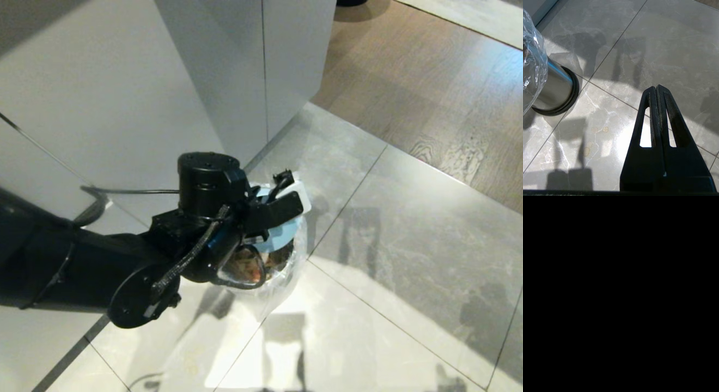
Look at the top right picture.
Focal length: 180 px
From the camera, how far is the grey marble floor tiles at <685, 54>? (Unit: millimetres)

Close to 722 millimetres.

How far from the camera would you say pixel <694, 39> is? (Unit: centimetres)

Somewhere near 73.3 centimetres.

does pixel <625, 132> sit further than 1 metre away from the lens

No

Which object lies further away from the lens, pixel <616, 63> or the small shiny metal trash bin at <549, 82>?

I'd go with pixel <616, 63>.

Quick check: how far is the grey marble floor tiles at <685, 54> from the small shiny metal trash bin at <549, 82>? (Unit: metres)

Approximately 0.539 metres.

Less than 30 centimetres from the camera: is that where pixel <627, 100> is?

No

